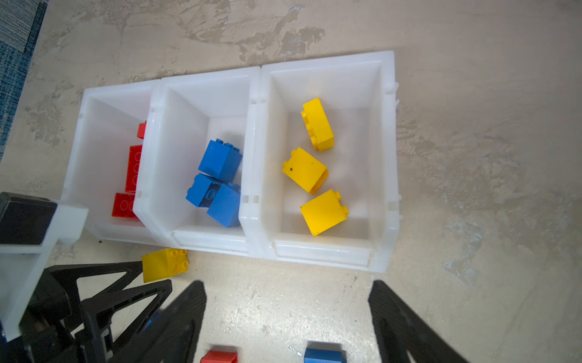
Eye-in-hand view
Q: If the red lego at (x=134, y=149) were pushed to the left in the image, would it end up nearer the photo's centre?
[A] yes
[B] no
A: B
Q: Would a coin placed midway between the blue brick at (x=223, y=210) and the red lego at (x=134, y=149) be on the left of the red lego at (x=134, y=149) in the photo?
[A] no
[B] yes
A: A
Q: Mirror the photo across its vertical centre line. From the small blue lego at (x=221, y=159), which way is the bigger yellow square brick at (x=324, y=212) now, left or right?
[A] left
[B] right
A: A
